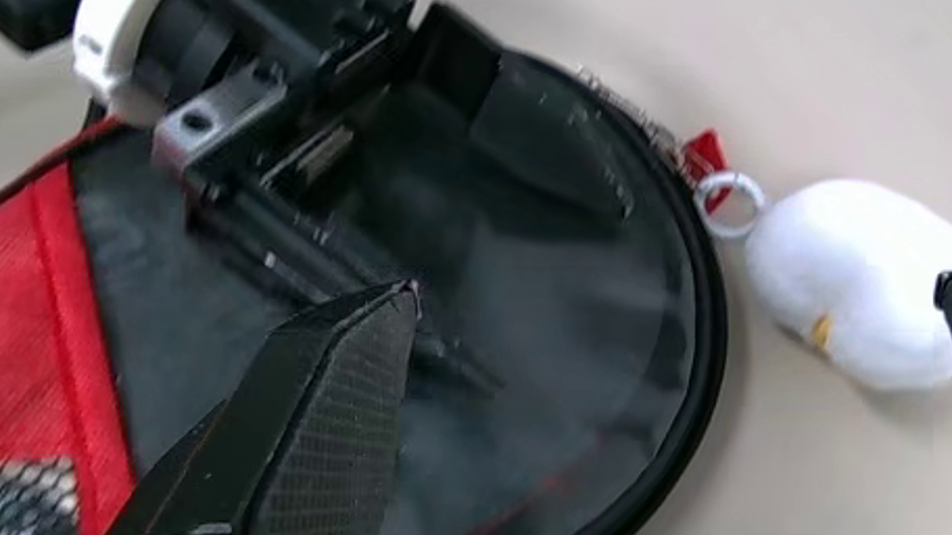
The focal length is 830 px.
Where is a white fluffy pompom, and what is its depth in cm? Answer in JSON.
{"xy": [846, 258], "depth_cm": 21.9}
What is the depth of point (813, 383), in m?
0.222
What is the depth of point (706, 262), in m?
0.225
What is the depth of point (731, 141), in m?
0.259
